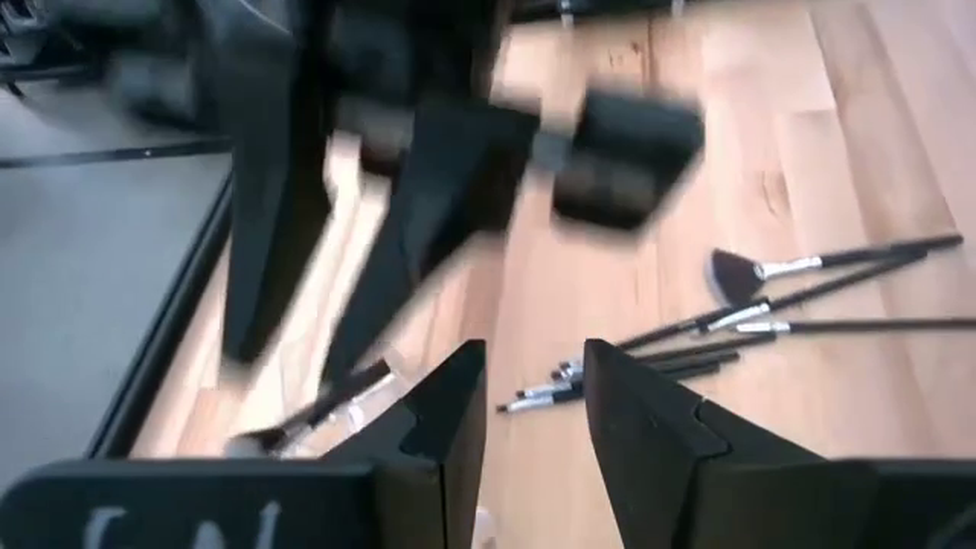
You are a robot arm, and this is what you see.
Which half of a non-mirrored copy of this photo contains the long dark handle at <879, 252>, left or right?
right
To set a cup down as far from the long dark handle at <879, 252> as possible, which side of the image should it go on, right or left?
left
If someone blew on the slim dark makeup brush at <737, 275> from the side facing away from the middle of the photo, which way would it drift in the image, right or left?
left
